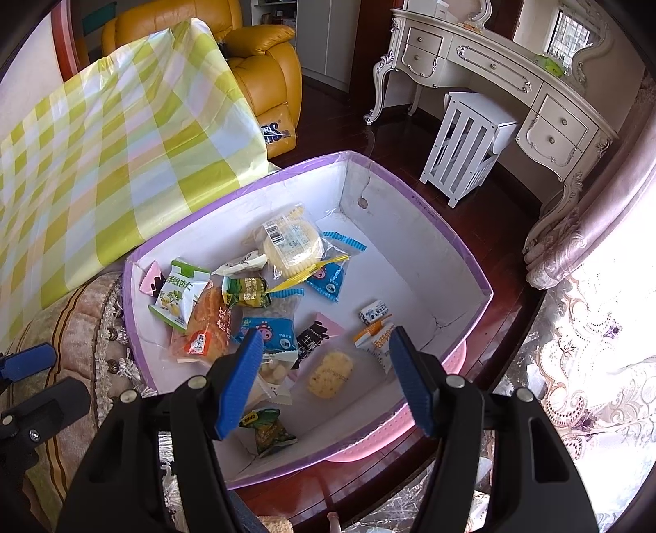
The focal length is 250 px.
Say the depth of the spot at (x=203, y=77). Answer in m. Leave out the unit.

0.238

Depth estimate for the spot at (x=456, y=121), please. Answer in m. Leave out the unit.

0.790

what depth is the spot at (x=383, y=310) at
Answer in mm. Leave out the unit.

303

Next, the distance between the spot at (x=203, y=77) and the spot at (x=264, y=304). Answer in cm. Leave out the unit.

31.8

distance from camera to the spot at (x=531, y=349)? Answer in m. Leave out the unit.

0.683

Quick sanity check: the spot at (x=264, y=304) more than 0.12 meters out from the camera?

Yes

